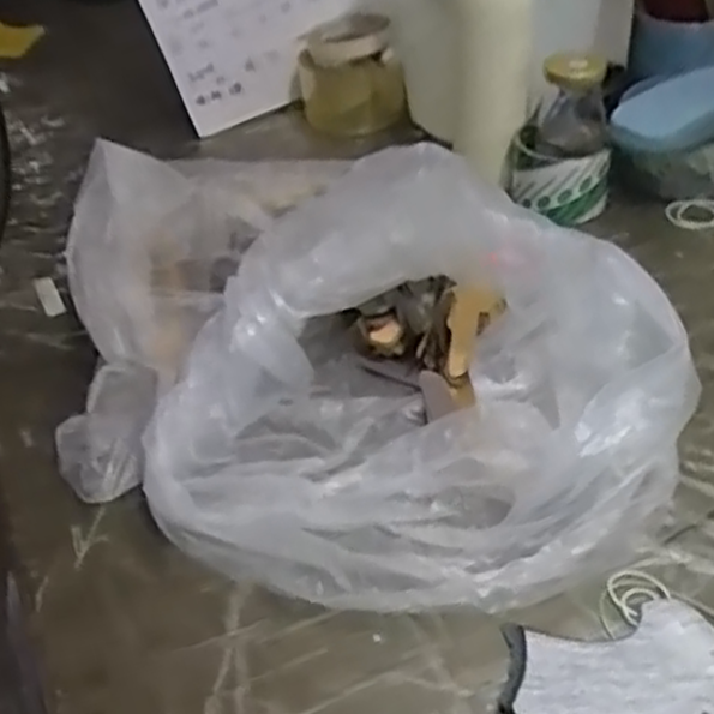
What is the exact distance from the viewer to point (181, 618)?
48.3 centimetres

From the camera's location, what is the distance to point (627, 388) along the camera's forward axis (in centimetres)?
48.8

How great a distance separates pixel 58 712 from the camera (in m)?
0.44

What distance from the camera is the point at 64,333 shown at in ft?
2.29

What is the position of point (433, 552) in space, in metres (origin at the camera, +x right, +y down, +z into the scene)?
(0.043, 0.109, 0.504)

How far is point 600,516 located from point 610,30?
1.778 ft

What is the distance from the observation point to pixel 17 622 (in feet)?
1.63

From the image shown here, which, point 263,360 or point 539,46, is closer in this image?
point 263,360

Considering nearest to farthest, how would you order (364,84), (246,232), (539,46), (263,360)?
(263,360) → (246,232) → (539,46) → (364,84)

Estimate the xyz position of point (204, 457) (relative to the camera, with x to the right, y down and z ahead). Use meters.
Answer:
(-0.088, 0.059, 0.533)

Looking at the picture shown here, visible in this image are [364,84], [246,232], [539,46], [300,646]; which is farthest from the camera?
[364,84]

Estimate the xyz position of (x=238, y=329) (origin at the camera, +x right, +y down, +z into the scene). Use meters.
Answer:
(-0.071, -0.016, 0.553)

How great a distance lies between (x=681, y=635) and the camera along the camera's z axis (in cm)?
44.4

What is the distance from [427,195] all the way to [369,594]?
235mm

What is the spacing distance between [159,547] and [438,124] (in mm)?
540

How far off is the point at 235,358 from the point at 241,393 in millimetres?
24

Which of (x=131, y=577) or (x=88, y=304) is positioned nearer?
(x=131, y=577)

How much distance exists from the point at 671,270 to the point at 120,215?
0.41m

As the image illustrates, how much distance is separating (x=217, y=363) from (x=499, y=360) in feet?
0.56

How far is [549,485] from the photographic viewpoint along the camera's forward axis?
493mm

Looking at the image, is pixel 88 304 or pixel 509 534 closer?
pixel 509 534

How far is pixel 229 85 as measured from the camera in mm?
935

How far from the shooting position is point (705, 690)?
0.42 m
